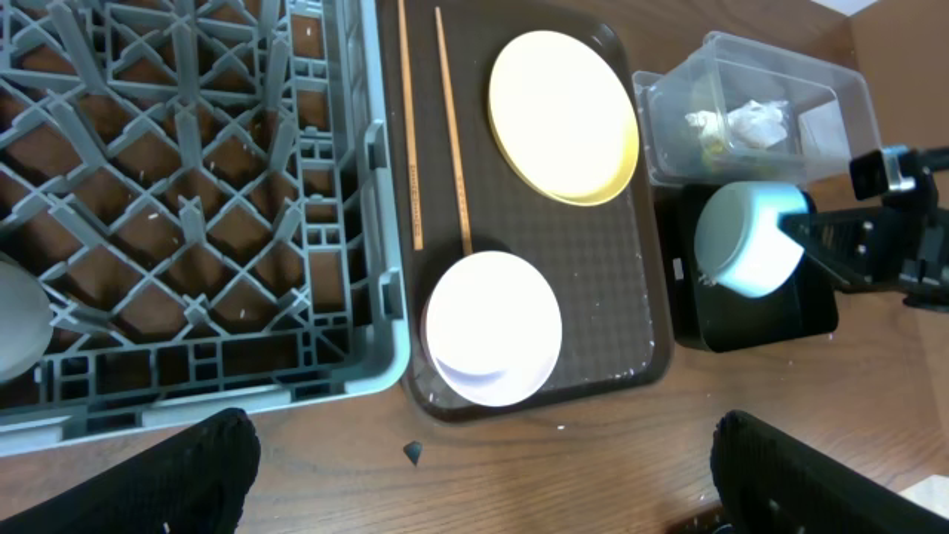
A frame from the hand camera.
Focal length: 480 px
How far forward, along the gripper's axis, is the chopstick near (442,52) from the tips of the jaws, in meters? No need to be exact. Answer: 0.42
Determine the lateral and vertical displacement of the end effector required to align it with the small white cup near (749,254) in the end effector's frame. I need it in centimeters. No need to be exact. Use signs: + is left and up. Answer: [-24, -11]
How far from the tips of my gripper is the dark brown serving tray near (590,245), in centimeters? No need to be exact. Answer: 42
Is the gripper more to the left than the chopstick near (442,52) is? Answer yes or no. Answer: No
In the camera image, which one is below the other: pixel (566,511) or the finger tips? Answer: Pixel (566,511)
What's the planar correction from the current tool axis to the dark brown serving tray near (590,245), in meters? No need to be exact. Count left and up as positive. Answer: [-0.12, -0.13]
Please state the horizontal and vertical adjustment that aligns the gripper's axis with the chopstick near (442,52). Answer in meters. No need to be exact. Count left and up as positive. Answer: [0.03, 0.06]
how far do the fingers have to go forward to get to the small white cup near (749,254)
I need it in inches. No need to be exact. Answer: 13
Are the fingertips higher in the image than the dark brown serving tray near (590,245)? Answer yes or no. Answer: No
